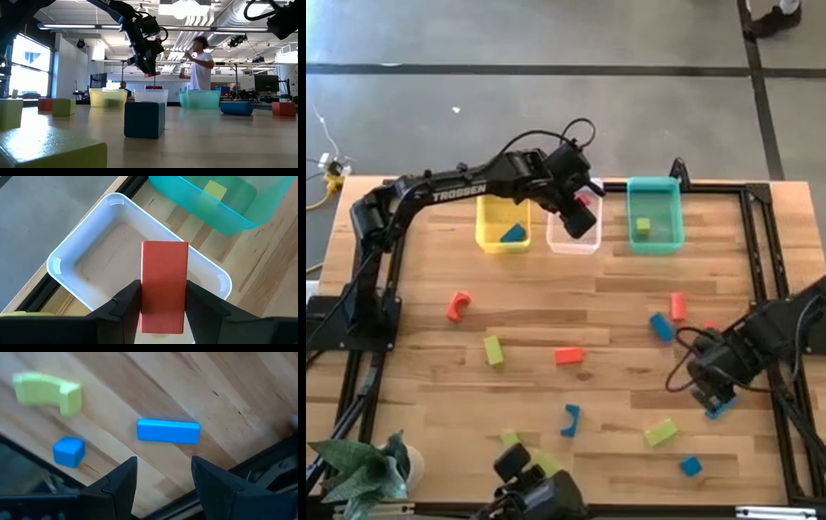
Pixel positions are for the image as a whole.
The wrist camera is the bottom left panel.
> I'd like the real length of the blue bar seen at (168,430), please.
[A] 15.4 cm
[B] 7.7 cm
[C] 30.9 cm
[B]
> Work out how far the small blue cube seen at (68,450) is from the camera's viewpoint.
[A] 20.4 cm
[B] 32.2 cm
[A]
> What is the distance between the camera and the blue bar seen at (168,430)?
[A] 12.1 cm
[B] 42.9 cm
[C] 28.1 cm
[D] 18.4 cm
[D]
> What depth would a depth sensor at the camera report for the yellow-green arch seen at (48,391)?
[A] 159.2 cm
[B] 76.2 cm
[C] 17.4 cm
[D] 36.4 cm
[C]
